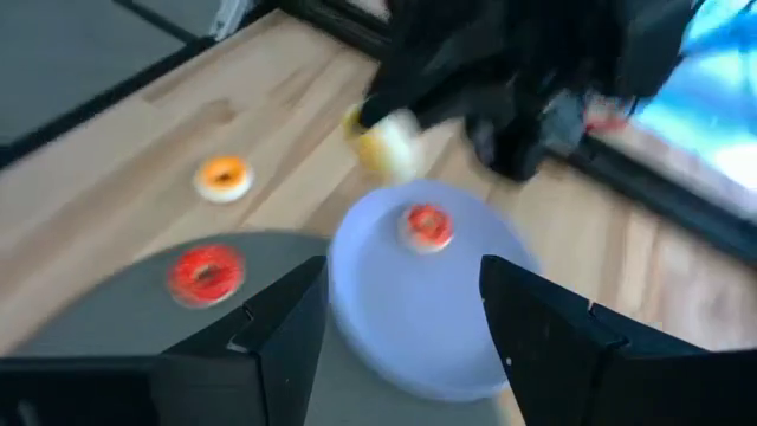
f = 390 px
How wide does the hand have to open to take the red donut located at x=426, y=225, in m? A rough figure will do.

0.05 m

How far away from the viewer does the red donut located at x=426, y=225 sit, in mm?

364 mm

